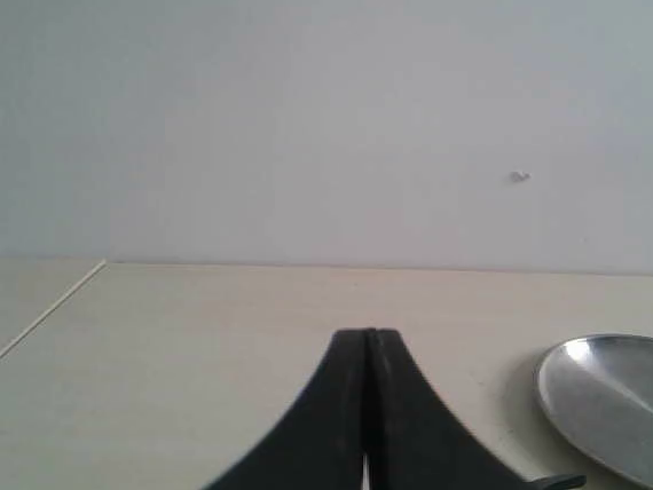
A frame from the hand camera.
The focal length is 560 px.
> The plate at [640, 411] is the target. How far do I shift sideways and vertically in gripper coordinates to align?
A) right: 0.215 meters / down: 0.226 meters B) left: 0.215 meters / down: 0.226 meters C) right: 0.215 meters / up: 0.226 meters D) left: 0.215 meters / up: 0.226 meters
A
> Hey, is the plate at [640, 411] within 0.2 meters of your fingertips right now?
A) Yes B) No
B
